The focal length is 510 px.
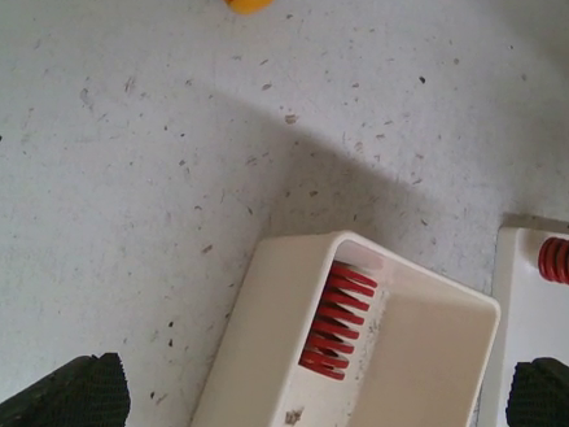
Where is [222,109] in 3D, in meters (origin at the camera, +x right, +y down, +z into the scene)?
(-0.029, -0.049, 0.240)

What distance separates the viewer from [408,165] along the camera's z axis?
0.983ft

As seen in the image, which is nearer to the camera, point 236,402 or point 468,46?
point 236,402

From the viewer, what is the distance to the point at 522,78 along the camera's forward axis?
0.35 metres

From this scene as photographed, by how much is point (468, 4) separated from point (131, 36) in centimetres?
21.8

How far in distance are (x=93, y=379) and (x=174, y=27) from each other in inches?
7.08

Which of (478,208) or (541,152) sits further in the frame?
(541,152)

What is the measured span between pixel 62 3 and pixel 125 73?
0.113 ft

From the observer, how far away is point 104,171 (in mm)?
216

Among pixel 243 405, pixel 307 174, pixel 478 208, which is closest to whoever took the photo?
pixel 243 405

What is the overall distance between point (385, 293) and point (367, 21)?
0.16m

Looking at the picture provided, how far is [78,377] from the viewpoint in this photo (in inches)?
3.18

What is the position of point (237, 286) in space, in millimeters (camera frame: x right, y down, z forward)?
(-22, 35, 248)

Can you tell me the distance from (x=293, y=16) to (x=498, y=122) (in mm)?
169

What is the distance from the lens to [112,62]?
21.5 cm

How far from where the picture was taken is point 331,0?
0.27 m

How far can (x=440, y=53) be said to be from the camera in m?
0.31

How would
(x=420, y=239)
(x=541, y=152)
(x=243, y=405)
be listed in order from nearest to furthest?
1. (x=243, y=405)
2. (x=420, y=239)
3. (x=541, y=152)

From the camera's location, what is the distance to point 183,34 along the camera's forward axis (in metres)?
0.23

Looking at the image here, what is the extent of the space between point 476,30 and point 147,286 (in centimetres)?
25.9

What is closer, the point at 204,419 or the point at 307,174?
the point at 204,419

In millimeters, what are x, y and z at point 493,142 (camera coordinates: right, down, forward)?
(143, -49, 336)

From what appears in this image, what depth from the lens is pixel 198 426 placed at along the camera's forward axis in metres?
0.23
